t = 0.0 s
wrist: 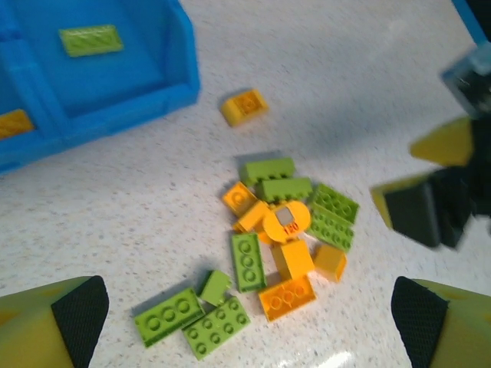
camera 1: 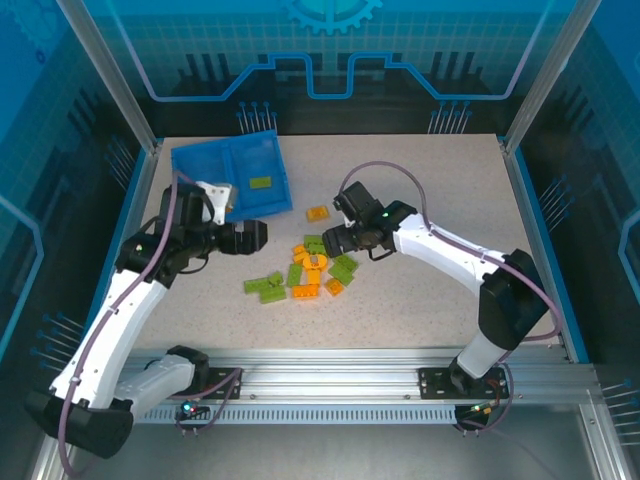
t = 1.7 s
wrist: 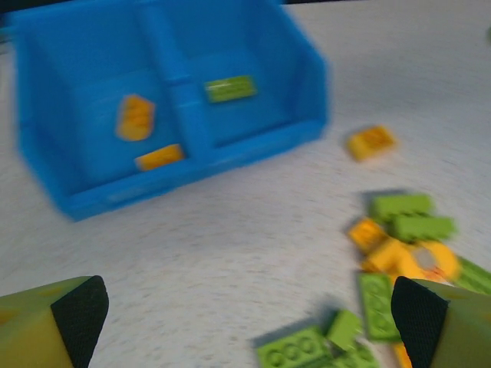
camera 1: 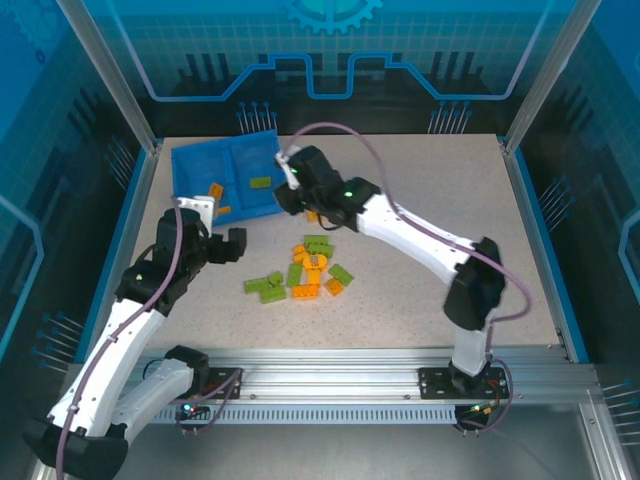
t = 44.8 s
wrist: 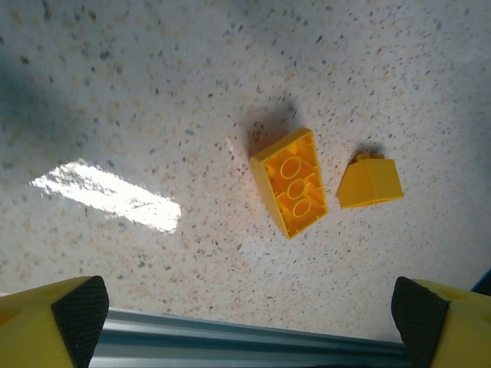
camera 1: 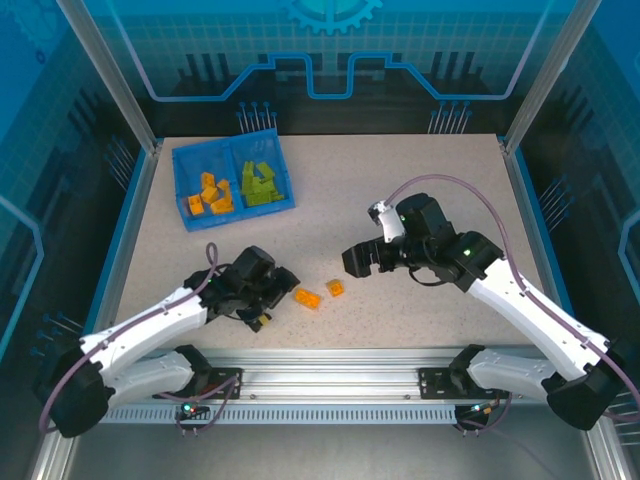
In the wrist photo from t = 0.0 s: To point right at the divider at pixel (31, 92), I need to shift 18.1 cm to the left and 2.9 cm up.
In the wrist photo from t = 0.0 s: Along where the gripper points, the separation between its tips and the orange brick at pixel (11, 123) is 21.9 cm.
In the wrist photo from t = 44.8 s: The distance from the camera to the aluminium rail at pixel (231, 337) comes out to 26.6 cm.
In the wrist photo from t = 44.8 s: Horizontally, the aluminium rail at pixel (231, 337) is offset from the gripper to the left.
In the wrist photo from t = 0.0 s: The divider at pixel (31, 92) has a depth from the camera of 24.3 cm.
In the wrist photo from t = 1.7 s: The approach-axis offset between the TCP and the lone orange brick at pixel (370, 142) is 29.8 cm.
